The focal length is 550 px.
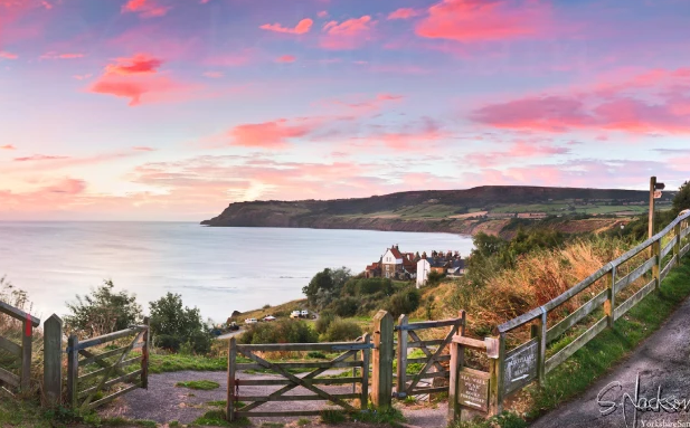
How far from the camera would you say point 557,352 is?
28.3 feet

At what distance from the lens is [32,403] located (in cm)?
841

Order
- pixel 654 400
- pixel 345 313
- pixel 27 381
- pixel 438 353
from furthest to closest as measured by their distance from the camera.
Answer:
pixel 345 313 → pixel 438 353 → pixel 27 381 → pixel 654 400

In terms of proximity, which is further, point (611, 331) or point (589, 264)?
point (589, 264)

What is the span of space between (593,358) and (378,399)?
11.7ft

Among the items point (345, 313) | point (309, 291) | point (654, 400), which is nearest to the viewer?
point (654, 400)

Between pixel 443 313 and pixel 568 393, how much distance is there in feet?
24.7

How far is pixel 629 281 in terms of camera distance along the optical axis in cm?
1052

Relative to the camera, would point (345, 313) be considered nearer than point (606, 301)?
No

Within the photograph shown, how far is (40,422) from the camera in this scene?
7892 millimetres

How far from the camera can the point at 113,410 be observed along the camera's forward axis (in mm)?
9211

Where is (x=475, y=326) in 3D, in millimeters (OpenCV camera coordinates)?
(2731, 2360, 11341)

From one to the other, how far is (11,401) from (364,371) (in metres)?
5.41

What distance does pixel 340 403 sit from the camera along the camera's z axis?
29.9 ft

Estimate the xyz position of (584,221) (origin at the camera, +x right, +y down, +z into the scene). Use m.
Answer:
(33.62, 1.12, 76.32)

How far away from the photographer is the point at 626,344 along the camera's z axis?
9.52 metres

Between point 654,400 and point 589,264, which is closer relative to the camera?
point 654,400

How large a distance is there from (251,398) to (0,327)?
15.9 ft

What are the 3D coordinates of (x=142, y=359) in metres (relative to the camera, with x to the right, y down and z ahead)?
(-3.99, 2.87, 10.76)

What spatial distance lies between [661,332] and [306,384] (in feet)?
21.6

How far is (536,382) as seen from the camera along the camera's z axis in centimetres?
815

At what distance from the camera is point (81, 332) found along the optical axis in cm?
1509

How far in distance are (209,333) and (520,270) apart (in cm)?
1805
